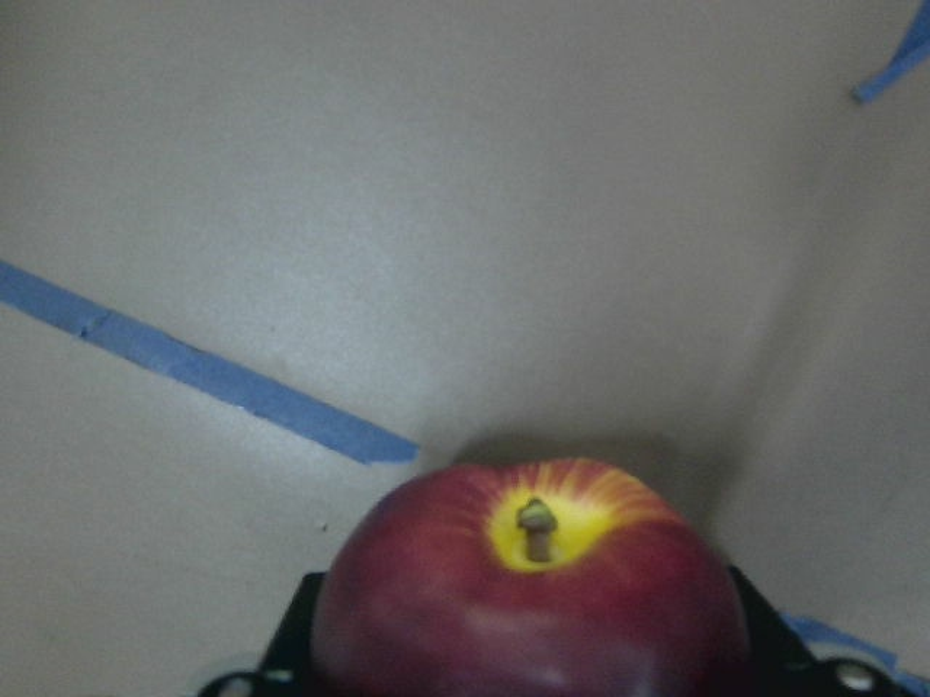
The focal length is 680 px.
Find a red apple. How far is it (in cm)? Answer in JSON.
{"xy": [538, 580], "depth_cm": 11.0}
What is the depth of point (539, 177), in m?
0.132
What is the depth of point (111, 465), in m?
0.166
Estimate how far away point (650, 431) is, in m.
0.139
